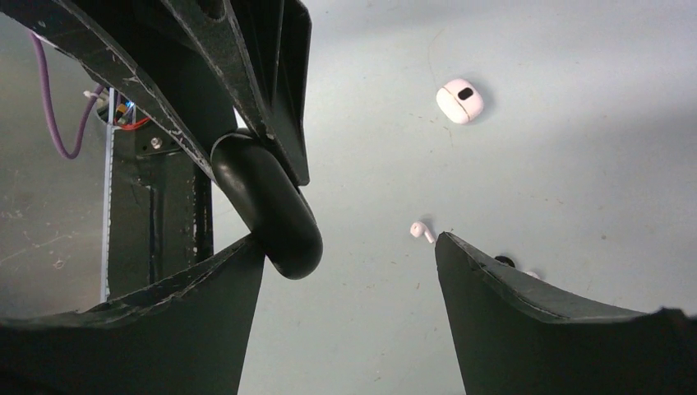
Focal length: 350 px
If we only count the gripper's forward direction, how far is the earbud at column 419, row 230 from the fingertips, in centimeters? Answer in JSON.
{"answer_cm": 14.9}

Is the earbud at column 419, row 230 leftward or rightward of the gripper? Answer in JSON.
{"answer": "right"}

